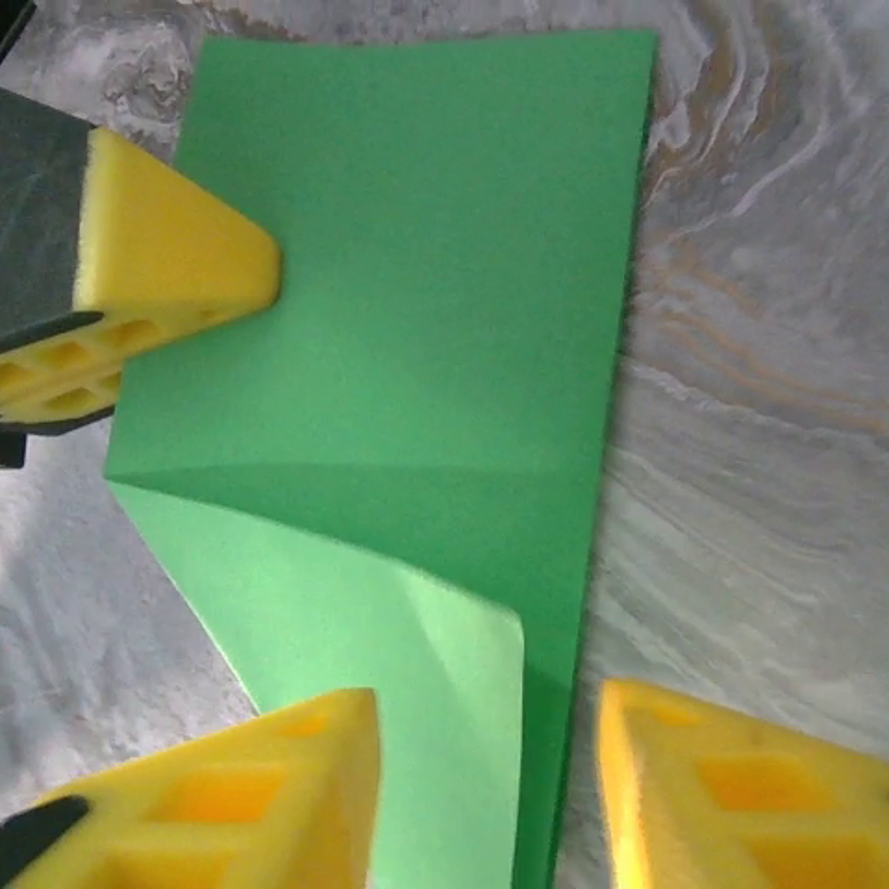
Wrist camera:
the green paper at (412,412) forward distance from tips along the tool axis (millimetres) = 67
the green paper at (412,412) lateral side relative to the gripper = left
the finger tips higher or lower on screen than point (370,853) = higher
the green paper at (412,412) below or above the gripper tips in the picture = above
